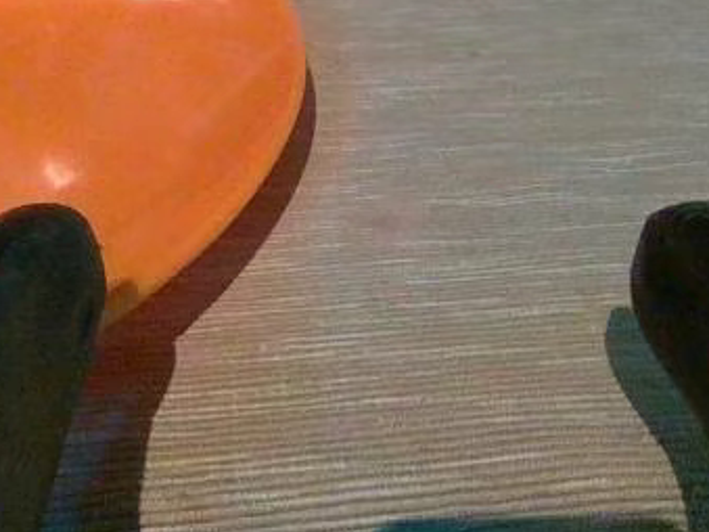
Query: Depth reading at the point at (295, 59)?
Options: 44 millimetres | 179 millimetres | 22 millimetres | 89 millimetres
Result: 179 millimetres
Query: Depth reading at the point at (101, 461)?
Options: 79 millimetres | 56 millimetres | 160 millimetres | 113 millimetres
Result: 113 millimetres
Query: Depth reading at the point at (496, 84)?
Options: 329 millimetres | 118 millimetres | 197 millimetres
Result: 197 millimetres
Query: Depth reading at the point at (337, 290)?
Options: 139 millimetres | 416 millimetres | 200 millimetres | 289 millimetres
Result: 139 millimetres
Query: Depth reading at the point at (308, 394)?
Options: 76 millimetres | 121 millimetres
Result: 121 millimetres
Query: Depth reading at the point at (76, 187)?
Options: 104 millimetres | 153 millimetres
Result: 153 millimetres
